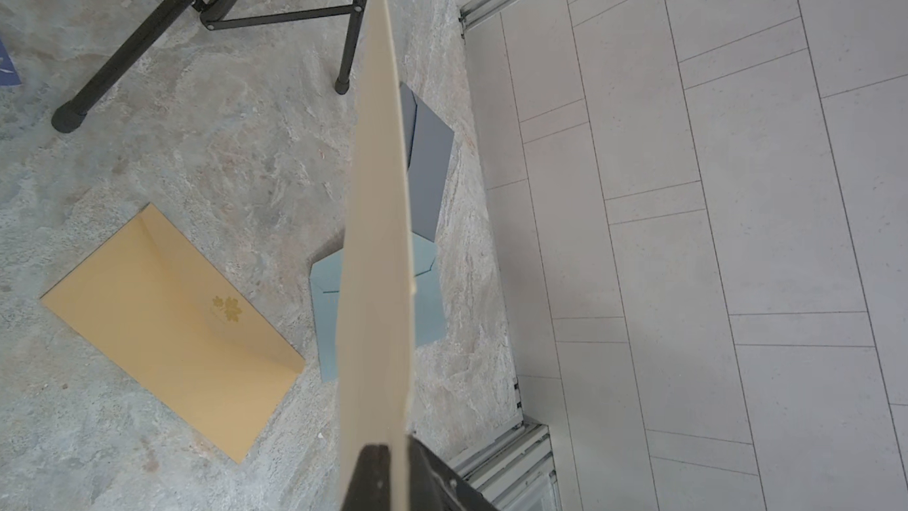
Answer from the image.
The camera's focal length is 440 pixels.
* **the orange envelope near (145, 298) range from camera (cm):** 38.5
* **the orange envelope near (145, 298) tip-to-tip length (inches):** 8.5
